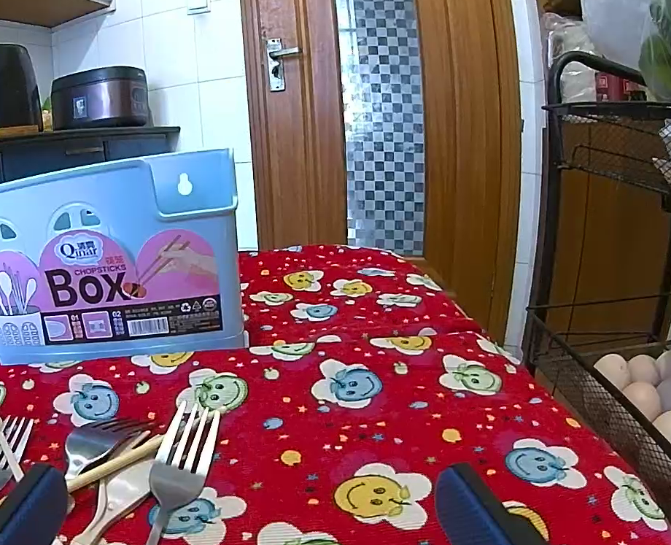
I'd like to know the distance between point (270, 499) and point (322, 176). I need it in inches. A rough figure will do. 52 inches
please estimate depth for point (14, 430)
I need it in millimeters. 178 millimeters
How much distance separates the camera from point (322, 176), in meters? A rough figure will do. 1.42 meters
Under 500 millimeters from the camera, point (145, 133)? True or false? false
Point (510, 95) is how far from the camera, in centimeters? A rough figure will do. 128 centimeters
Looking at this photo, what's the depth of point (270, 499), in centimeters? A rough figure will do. 16 centimeters
